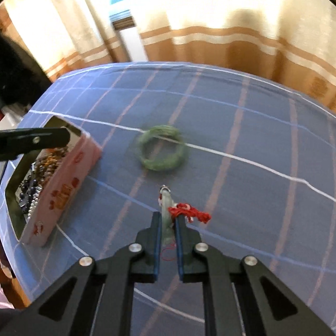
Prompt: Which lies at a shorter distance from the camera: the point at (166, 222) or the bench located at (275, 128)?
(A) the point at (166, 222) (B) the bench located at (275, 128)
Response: (A) the point at (166, 222)

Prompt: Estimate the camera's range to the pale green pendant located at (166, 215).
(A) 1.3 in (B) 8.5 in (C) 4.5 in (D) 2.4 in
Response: (C) 4.5 in

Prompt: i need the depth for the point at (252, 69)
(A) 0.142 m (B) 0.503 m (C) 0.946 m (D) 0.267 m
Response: (B) 0.503 m

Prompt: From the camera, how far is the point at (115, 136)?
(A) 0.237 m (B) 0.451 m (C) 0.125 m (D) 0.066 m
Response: (A) 0.237 m

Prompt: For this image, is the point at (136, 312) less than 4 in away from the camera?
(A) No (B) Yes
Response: (A) No

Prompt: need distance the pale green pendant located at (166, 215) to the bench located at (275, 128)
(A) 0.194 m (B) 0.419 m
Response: (A) 0.194 m

